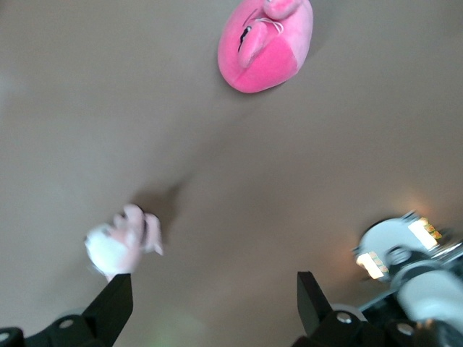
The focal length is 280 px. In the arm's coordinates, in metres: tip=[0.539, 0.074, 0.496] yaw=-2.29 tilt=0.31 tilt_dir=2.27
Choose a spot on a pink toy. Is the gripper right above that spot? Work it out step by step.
Pink toy: pixel (264, 43)
Where the gripper would land: (236, 110)
Error right in the image ≈ 0.048 m
Error up in the image ≈ 0.131 m
Image right, in the arm's axes = (cos(yaw), sin(yaw)) = (cos(-2.29), sin(-2.29)) = (-0.659, -0.752)
Image up, in the arm's axes = (-sin(yaw), cos(yaw)) = (0.752, -0.659)
Move = error right × image right + error up × image up = 0.048 × (-0.659, -0.752) + 0.131 × (0.752, -0.659) = (0.067, -0.122) m
New position = tip + move = (0.539, 0.074) + (0.067, -0.122) = (0.606, -0.048) m
Distance to move = √(0.067² + (-0.122)²) = 0.139 m
Lined up (within 0.02 m)? 0.139 ≥ 0.02, so no
